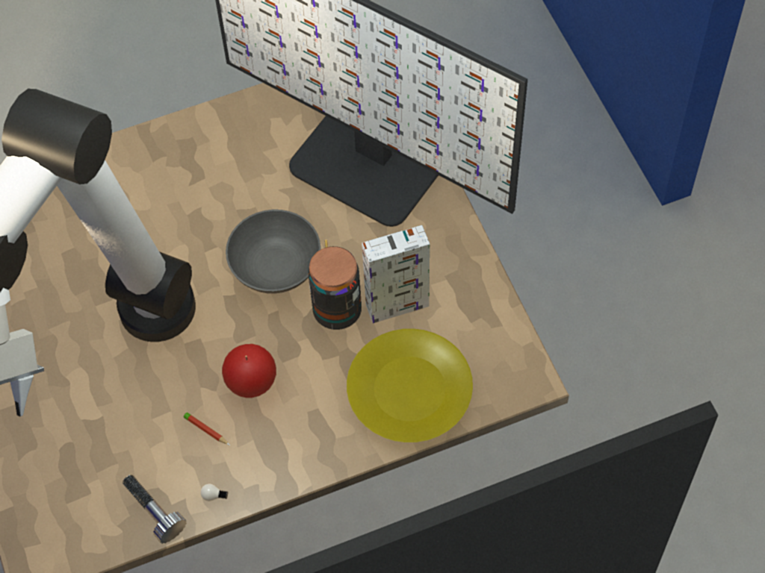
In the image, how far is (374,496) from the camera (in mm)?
3205

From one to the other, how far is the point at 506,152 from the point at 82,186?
0.645 meters

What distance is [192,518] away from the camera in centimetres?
226.0

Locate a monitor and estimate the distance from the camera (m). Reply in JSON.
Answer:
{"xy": [382, 101], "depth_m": 2.363}

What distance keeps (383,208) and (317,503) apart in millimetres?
913

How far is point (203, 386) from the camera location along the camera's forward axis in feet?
7.756

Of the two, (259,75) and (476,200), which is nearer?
(259,75)

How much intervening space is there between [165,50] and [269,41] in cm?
142.1

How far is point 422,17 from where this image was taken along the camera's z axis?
3815mm

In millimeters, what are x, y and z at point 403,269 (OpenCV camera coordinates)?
(30, -25, 2296)

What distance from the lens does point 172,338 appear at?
240.0 centimetres

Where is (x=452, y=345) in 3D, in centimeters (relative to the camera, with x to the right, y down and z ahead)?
(10.6, 9.0, 236.8)

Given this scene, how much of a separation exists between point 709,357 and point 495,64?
1411 millimetres

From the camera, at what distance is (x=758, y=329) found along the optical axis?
3375 millimetres

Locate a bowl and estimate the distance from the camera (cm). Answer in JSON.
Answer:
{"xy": [272, 251], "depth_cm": 247.4}

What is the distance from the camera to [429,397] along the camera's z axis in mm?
2342

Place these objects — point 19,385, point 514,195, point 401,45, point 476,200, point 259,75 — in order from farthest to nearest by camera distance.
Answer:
point 476,200 > point 259,75 > point 514,195 > point 401,45 > point 19,385

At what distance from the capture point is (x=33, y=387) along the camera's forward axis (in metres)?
2.369

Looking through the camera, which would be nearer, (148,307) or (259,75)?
(148,307)
